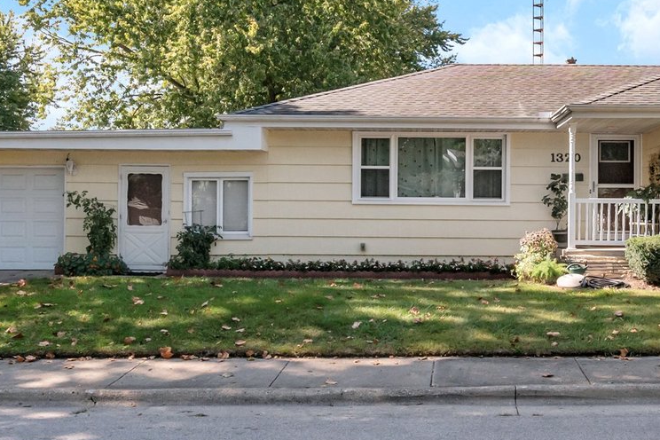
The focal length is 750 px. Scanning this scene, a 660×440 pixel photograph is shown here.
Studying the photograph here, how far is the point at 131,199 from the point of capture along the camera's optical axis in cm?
1630

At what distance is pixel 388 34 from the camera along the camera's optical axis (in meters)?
25.4

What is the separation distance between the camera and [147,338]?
8.80 metres

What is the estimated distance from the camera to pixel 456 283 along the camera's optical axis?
42.2ft

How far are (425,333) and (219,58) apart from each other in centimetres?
1625

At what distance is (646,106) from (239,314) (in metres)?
7.61

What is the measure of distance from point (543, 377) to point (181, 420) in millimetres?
3140

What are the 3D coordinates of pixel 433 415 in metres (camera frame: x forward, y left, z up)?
(6.03, -0.85, -1.59)

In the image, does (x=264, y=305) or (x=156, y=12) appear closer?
(x=264, y=305)

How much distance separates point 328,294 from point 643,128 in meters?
7.89

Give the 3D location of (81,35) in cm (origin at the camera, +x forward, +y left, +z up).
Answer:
(2864, 870, 661)

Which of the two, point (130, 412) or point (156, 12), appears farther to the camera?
point (156, 12)

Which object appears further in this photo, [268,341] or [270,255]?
[270,255]

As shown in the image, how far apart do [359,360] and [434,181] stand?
315 inches

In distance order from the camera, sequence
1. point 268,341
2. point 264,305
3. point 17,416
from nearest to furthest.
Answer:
point 17,416, point 268,341, point 264,305

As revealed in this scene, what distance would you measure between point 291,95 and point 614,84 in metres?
11.0

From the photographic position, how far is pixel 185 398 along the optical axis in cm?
690

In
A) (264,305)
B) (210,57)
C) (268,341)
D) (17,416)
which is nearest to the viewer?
(17,416)

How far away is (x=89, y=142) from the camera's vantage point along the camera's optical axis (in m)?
15.8

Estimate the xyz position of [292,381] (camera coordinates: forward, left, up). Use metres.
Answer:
(7.05, 0.31, -1.49)

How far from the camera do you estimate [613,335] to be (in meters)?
7.85

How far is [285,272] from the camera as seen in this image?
48.7ft

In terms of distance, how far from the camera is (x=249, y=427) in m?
5.94
